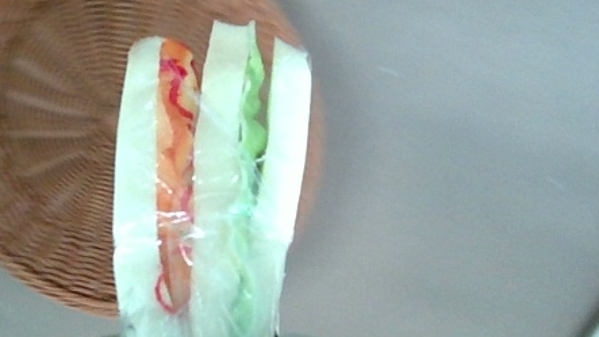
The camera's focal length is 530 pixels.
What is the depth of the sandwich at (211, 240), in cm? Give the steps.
Real size: about 3.7 cm
Endpoints: (114, 233), (288, 246)
Apparent size = sqrt((288 - 114)^2 + (246 - 233)^2) = 174 px
Distance = focal length * real size / apparent size = 530 * 3.7 / 174 = 11.3 cm
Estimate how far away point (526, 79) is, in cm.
37.6
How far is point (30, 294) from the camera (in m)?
0.486
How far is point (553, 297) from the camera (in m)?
0.417
